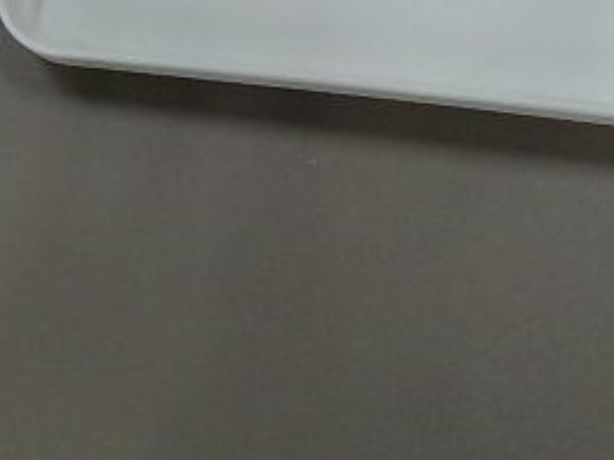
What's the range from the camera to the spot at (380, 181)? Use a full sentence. The distance between the lens and the spot at (380, 181) is 334 mm.
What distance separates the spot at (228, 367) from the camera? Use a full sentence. The z-distance from the camera to the spot at (228, 367) is 321 mm.
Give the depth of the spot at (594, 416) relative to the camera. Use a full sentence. From the viewpoint of this photo, the spot at (594, 416) is 303 mm away.
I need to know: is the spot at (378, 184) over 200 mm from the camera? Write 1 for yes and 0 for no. 1
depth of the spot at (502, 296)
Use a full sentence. The estimated depth of the spot at (502, 296) from the camera is 317 mm.
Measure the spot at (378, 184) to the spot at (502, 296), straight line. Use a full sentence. As the crow flies, the spot at (378, 184) to the spot at (502, 296) is 50 mm.
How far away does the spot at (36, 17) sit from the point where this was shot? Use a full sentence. In camera coordinates, the spot at (36, 17) has a depth of 370 mm.
